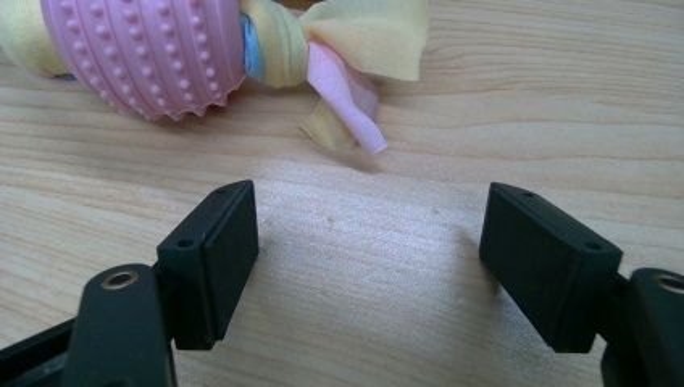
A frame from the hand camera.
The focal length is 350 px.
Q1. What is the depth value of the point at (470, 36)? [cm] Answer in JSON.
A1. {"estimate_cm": 15.1}

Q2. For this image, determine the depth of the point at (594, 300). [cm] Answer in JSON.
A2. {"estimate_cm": 6.3}

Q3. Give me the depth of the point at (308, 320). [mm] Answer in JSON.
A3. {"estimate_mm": 95}

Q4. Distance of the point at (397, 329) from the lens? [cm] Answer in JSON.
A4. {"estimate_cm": 9.4}

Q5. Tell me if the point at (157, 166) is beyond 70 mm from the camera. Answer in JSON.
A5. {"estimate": true}

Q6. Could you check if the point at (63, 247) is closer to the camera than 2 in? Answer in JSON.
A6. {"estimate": false}

